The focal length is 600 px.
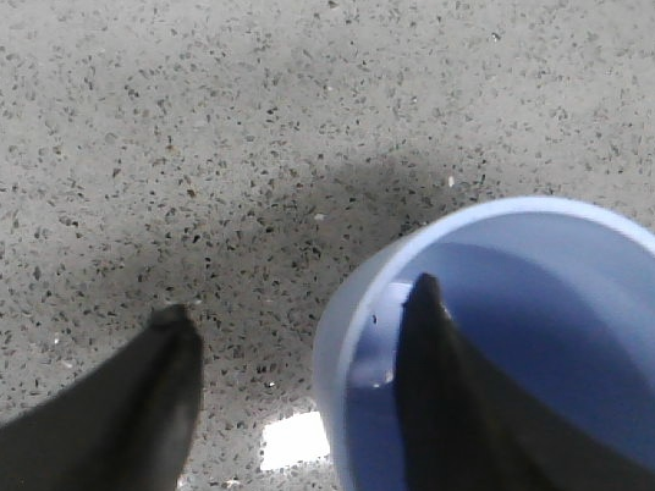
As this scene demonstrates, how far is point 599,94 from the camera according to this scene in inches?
9.19

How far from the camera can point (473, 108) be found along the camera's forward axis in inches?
8.89

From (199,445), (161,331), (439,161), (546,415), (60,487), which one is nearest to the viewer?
(60,487)

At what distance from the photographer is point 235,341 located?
0.678 ft

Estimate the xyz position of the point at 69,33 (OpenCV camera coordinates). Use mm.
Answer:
(-91, -75, 207)

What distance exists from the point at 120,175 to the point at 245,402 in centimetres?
8.9

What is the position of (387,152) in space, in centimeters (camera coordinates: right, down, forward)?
(2.2, -3.4, 22.0)

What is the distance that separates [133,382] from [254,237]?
0.125m

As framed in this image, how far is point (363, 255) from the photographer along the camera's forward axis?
0.215 metres

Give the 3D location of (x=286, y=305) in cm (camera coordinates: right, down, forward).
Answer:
(-1.4, 2.1, 21.0)

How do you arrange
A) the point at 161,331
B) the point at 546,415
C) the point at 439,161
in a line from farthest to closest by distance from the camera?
the point at 439,161
the point at 161,331
the point at 546,415

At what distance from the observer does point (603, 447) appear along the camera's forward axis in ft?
0.254

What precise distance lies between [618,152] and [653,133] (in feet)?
0.054

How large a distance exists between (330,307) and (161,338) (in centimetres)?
6.0

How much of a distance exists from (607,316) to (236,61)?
0.148 meters

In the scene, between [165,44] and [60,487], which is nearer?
[60,487]

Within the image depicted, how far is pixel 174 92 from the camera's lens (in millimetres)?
211

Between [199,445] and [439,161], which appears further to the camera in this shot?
[439,161]

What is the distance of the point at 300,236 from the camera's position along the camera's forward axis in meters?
0.213

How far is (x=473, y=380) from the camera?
0.092 meters

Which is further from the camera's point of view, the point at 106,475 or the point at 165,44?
the point at 165,44

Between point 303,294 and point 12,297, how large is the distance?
0.316 ft

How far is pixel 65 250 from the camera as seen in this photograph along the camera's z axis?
201mm
